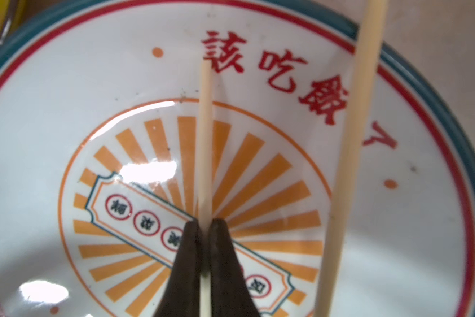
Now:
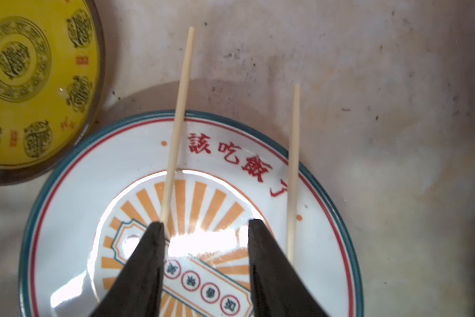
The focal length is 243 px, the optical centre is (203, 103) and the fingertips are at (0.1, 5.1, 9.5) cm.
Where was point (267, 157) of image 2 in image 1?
[358, 80]
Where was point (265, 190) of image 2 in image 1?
[337, 138]
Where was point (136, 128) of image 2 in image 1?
[103, 16]
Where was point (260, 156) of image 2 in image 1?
[343, 77]
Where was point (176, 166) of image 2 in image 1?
[181, 95]
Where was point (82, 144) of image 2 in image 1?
[8, 45]
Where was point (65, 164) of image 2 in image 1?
out of view
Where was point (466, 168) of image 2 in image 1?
out of view
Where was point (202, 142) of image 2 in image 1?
[230, 50]
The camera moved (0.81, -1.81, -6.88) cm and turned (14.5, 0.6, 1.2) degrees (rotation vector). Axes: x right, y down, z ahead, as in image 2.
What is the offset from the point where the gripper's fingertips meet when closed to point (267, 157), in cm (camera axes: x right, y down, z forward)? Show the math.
Same point in image 1: (358, 80)
Lens distortion: small
Corrected for the turn = (358, 80) rotated by (-14.5, -0.6, -1.2) degrees = (356, 139)
Disparity in x = 356 − 267 = 89 px
Pixels from centre = 356 − 203 = 153 px
Depth = (focal length × move right − pixels from centre × move ahead) ÷ disparity = (243 × 0.81 − 153 × (-6.88)) ÷ 89 = (196.83 − (-1052.64)) ÷ 89 = 1249.47 ÷ 89 = 14.0 cm
Right of the camera ≈ 3.7 cm
Down from the camera ≈ 2.9 cm
Offset = (right, down, depth) − fingertips = (3.7, 2.9, 14.0) − (0.1, 5.1, 9.5) = (3.6, -2.2, 4.5) cm
Is that point where the fingertips would close? no
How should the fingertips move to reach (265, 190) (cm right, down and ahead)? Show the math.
Same point in image 1: (337, 138)
Lens distortion: small
Corrected for the turn = (337, 138) rotated by (-14.5, -0.6, -1.2) degrees = (344, 201)
Disparity in x = 344 − 265 = 79 px
Pixels from centre = 344 − 203 = 141 px
Depth = (focal length × move right − pixels from centre × move ahead) ÷ disparity = (243 × 0.81 − 141 × (-6.88)) ÷ 79 = (196.83 − (-970.08)) ÷ 79 = 1166.91 ÷ 79 = 14.8 cm
Right of the camera ≈ 3.8 cm
Down from the camera ≈ 4.9 cm
Offset = (right, down, depth) − fingertips = (3.8, 4.9, 14.8) − (0.1, 5.1, 9.5) = (3.7, -0.2, 5.3) cm
Is that point where the fingertips would close? no
